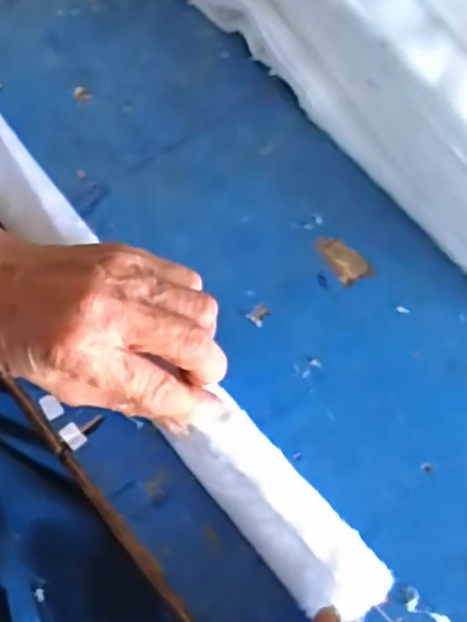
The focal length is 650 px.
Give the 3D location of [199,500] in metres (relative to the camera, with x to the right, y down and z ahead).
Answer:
(-0.016, 0.087, 0.293)

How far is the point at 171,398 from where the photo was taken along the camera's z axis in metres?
0.263

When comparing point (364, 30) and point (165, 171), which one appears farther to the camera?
point (165, 171)

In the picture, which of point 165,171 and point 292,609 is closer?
point 292,609

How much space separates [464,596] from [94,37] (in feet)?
1.229

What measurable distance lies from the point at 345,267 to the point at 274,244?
40 mm

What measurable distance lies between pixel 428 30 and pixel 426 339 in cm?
14.7

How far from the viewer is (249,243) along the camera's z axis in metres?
0.353

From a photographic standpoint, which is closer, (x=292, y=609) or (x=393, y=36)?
(x=292, y=609)

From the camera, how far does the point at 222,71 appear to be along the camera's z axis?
40.5 centimetres

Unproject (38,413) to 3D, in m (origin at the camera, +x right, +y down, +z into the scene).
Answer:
(-0.094, 0.050, 0.305)

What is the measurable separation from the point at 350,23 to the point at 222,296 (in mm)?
149

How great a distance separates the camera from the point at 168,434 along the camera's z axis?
0.292 meters

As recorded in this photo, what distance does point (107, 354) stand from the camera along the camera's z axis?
24.7cm

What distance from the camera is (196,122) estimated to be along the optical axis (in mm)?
388

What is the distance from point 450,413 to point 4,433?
0.990ft

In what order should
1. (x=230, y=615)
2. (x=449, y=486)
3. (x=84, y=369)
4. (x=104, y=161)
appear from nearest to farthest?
(x=84, y=369), (x=230, y=615), (x=449, y=486), (x=104, y=161)

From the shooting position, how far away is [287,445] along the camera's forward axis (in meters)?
0.308

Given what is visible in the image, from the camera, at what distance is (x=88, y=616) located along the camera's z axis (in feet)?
1.257

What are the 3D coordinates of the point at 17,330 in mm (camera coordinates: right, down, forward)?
(-88, 8, 259)

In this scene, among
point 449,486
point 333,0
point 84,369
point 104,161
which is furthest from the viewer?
point 104,161

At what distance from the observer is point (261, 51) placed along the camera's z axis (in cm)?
40.0

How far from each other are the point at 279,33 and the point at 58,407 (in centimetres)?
24.3
